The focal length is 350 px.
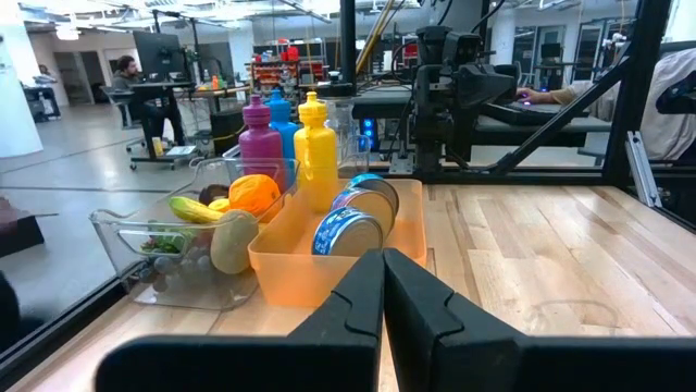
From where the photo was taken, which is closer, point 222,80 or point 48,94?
point 222,80

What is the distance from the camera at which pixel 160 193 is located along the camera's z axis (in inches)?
134.06

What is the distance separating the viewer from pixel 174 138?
15.258ft

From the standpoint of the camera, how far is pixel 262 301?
0.389 meters

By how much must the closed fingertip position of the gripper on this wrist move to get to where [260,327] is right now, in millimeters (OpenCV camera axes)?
(-101, 108, 242)

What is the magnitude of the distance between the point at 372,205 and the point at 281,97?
0.317 m

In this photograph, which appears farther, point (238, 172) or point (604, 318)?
point (238, 172)

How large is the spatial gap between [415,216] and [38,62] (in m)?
6.708

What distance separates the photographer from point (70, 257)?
235.0 centimetres

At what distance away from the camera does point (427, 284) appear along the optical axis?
0.079 m

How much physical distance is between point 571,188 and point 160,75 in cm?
435.3

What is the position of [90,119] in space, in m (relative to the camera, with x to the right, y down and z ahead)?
(-4.216, -1.305, 5.647)

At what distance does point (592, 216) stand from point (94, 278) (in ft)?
8.290

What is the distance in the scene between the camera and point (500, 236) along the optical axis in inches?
19.96

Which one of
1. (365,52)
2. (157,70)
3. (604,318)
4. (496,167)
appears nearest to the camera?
(604,318)

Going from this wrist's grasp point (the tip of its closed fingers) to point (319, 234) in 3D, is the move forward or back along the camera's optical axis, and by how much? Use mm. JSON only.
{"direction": "forward", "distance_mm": 283}

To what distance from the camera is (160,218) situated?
1.407ft

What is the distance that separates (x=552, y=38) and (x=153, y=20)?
5161 millimetres

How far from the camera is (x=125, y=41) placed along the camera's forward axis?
16.590ft

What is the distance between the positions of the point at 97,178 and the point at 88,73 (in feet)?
7.836

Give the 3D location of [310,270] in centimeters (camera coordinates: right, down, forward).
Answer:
(-4.0, 7.0, 35.0)

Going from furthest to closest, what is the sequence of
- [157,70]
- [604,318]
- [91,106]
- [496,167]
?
[91,106]
[157,70]
[496,167]
[604,318]

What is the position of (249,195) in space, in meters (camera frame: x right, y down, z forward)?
(-0.135, -0.006, 0.469)

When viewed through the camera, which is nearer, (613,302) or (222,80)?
(613,302)

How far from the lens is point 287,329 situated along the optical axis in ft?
1.137

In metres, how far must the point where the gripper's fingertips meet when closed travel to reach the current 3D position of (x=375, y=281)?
0.029

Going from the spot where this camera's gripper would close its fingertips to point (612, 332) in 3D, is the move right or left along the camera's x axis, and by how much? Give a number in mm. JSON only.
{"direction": "right", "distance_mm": 231}
